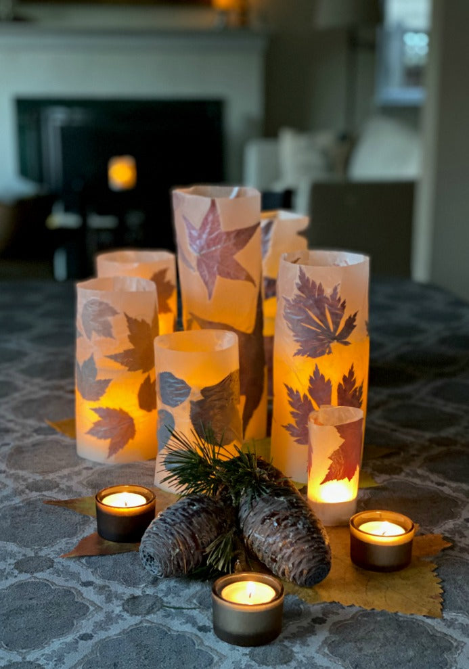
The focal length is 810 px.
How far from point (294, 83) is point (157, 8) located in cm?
100

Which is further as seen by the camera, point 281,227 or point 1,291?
point 1,291

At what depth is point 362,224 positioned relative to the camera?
344 cm

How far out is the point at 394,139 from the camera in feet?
13.2

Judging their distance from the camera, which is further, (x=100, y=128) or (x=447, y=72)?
(x=100, y=128)

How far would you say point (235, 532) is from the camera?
64cm

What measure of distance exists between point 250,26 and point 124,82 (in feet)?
2.91

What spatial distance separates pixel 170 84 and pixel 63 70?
68cm

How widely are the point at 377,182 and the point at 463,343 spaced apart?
85.7 inches

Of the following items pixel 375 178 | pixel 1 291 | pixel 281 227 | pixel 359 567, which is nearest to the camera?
pixel 359 567

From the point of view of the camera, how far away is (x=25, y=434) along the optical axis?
0.95 metres

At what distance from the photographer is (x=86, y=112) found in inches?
203

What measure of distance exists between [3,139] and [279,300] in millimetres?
4801

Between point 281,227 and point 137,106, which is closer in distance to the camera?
point 281,227

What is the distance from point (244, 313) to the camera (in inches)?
35.1

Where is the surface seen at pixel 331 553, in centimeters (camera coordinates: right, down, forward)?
(8, 18, 66)

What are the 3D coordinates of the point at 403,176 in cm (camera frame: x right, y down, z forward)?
(76, -71, 364)

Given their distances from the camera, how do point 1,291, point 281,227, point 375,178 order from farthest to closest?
point 375,178
point 1,291
point 281,227

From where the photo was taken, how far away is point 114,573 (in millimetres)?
637

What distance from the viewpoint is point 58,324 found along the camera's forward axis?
142cm

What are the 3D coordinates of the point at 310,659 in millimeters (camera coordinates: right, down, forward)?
(50, 213, 529)

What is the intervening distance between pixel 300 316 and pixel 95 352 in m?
0.22

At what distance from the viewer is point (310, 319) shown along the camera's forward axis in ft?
2.59
